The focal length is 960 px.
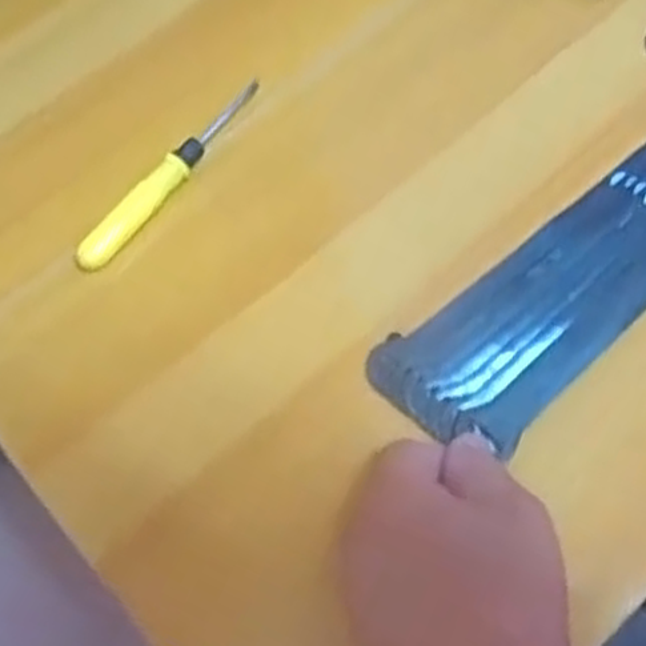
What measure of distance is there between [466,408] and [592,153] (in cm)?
15.7

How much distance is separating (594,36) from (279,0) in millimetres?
184

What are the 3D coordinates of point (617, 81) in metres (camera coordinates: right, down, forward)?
(0.154, -0.127, 0.486)

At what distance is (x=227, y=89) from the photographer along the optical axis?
1.726 feet

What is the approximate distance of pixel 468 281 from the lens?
1.520ft

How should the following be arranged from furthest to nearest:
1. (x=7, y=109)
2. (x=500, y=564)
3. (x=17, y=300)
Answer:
(x=7, y=109), (x=17, y=300), (x=500, y=564)

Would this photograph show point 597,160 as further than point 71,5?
No

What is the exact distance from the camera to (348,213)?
1.588 ft

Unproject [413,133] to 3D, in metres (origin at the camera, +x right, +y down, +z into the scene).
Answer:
(0.047, -0.098, 0.491)

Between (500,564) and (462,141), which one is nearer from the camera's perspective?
(500,564)

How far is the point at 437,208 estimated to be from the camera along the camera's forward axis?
1.560 feet

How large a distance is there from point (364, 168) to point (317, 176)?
0.024 m

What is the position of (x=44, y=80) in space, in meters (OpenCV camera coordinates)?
(-0.149, -0.131, 0.530)

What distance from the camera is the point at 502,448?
42.3cm

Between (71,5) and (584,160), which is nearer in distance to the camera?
(584,160)

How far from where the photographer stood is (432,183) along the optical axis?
18.84 inches

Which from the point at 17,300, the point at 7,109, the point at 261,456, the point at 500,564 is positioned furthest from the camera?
the point at 7,109

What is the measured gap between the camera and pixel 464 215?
0.476 m

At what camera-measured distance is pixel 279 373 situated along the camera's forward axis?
439mm

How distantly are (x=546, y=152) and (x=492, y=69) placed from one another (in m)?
0.054

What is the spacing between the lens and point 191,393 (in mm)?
436

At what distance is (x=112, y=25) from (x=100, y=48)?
0.015 meters

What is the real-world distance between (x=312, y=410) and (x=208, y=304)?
7.5cm
